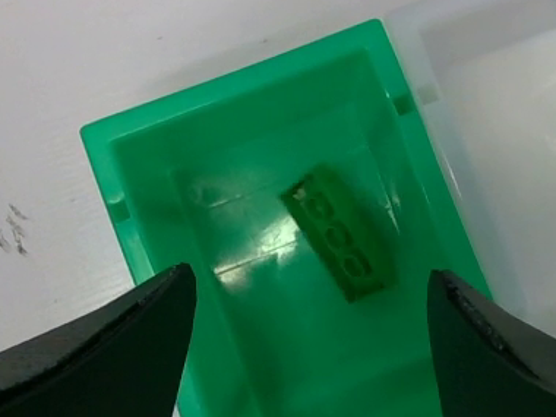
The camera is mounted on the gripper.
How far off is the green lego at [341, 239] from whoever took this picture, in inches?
10.6 in
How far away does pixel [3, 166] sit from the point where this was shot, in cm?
30.0 cm
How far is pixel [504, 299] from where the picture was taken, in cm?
20.2 cm
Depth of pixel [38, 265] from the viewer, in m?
0.296 m
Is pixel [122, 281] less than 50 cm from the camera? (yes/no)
Yes
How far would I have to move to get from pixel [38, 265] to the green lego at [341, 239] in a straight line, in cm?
15.2 cm
